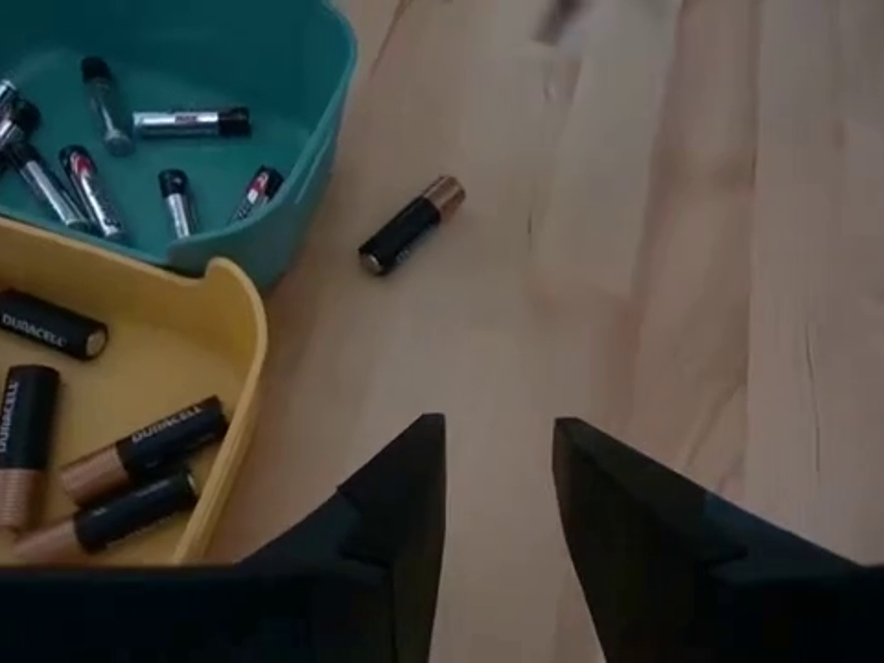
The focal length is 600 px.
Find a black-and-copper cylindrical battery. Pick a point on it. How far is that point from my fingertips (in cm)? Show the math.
Where the fingertips would meet: pixel (498, 441), depth ≈ 11.0 cm
Black-and-copper cylindrical battery: pixel (23, 441), depth ≈ 17.2 cm
Forward = object depth - fingertip depth = 17.2 - 11.0 = 6.2 cm
Right of the fingertips ≈ -13.3 cm
Down from the fingertips ≈ 1.1 cm
Distance = √(forward² + right² + down²) = √(6.2² + (-13.3)² + 1.1²) = 14.7 cm
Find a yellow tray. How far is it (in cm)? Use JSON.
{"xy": [186, 348], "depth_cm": 20.0}
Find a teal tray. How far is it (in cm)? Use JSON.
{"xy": [199, 54], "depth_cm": 23.3}
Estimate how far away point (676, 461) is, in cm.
21.3
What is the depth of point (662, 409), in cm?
22.1
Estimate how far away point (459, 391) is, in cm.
21.2
